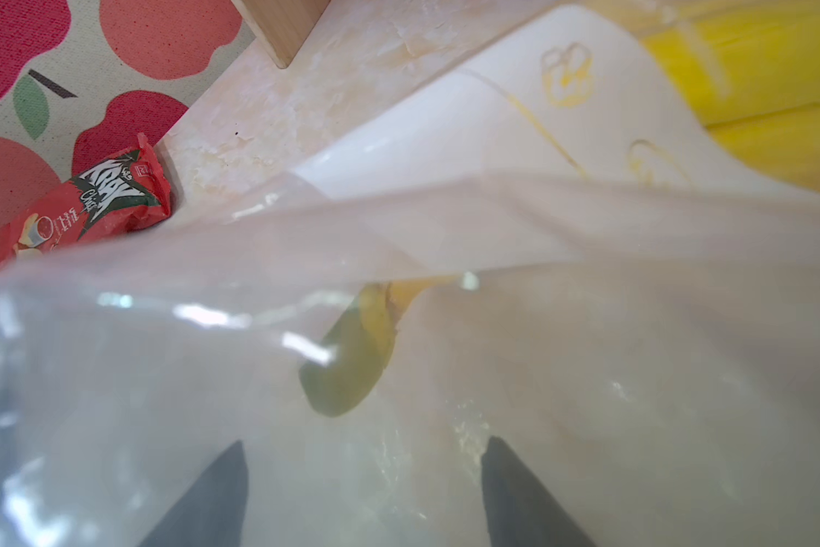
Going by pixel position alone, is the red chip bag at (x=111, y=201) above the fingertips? Yes.
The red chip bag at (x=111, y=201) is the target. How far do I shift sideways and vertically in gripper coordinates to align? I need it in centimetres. To line the gripper up with the red chip bag at (x=111, y=201) in its own frame, it should move 24.9 centimetres to the left and 3.2 centimetres down.
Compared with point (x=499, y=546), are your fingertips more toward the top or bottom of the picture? The fingertips are nearer the top of the picture than point (x=499, y=546).
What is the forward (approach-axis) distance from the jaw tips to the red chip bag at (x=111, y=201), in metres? Close to 0.282 metres.
